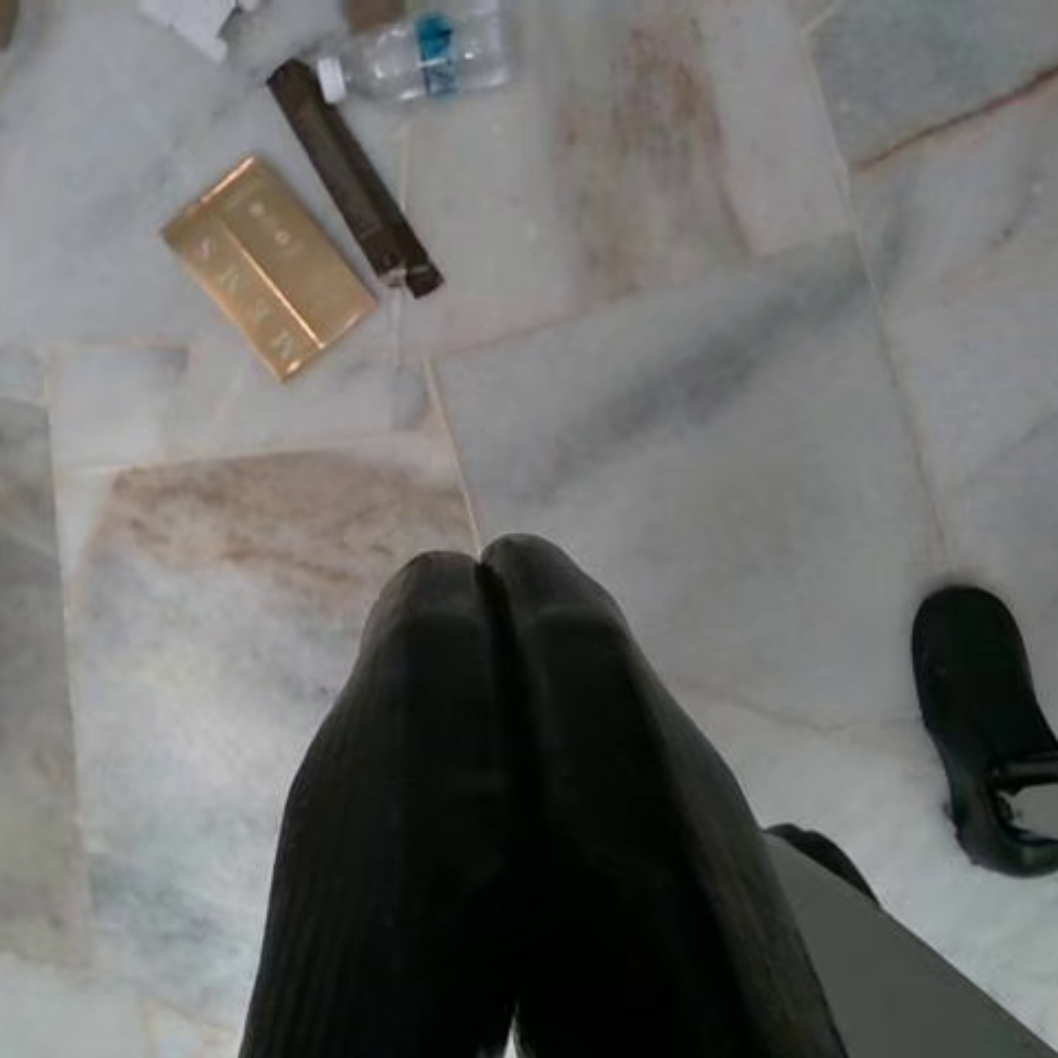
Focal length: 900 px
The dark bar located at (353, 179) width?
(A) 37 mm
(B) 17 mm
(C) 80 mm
(A) 37 mm
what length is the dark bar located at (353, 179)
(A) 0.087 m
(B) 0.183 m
(B) 0.183 m
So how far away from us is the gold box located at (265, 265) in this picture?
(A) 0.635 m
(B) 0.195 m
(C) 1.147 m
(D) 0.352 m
(A) 0.635 m
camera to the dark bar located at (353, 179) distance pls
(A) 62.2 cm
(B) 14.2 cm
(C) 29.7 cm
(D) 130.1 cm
(A) 62.2 cm
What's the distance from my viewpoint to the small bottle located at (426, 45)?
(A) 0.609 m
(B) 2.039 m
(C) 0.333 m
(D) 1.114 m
(A) 0.609 m
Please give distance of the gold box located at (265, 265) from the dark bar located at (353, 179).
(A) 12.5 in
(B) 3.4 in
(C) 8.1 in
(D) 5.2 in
(B) 3.4 in
